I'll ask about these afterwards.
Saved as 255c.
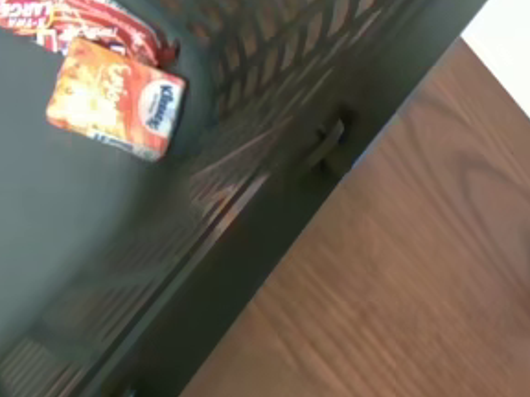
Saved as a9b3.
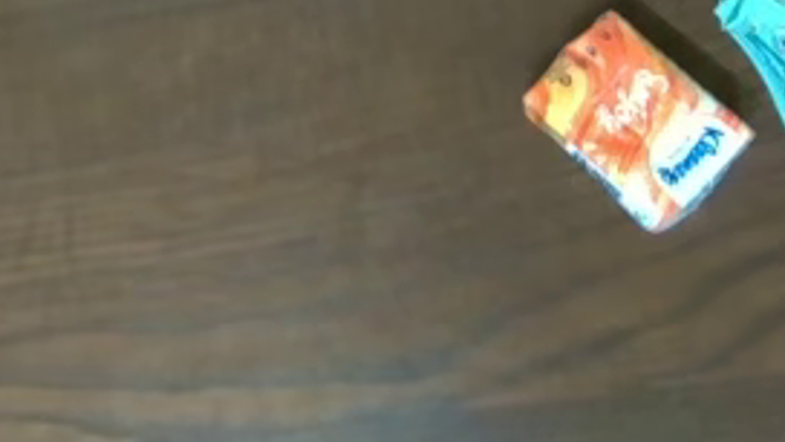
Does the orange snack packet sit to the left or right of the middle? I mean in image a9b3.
right
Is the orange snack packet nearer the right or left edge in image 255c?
left
